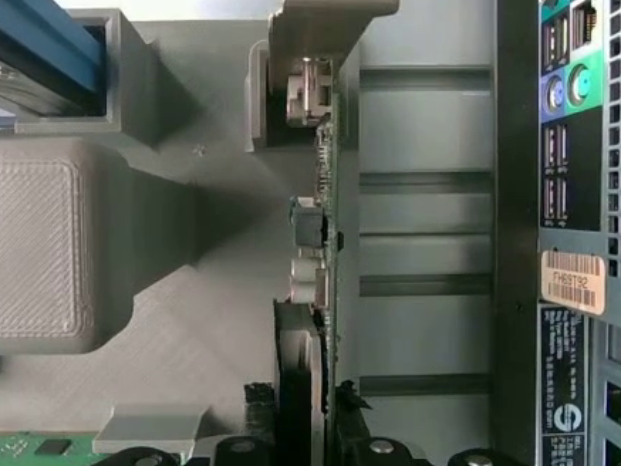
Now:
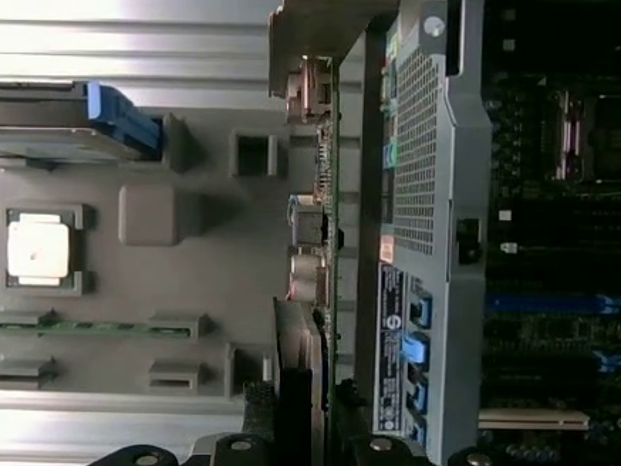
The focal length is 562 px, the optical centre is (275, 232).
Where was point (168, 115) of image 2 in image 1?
[118, 21]
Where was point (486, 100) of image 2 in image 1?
out of view
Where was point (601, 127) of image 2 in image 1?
out of view
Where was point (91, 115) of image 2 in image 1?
out of view
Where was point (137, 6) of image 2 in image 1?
out of view
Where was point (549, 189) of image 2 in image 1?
out of view
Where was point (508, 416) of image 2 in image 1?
out of view
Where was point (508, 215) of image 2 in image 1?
out of view
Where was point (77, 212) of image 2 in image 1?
out of view
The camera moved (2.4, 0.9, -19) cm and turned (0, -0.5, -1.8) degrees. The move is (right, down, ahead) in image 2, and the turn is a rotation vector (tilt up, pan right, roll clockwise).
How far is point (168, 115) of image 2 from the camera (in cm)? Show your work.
Match in image 1: (118, 21)
Lens distortion: small
Without the rotation = (118, 21) rotated by (0, 0.5, 1.8) degrees = (130, 17)
Disparity in y = 17 - 115 = -98 px
Pixels from centre = 17 - 232 = -215 px
Depth = (focal length * move down - pixels from centre * move ahead) / disparity = (562 * 0.9 - (-215) * (-19)) / (-98) = (505.8 - 4085) / (-98) = -3579.2 / (-98) = 36.5 cm
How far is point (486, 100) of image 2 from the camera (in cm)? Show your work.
Match in image 1: out of view, so can't triangulate
Depth by eye: about 37.9 cm
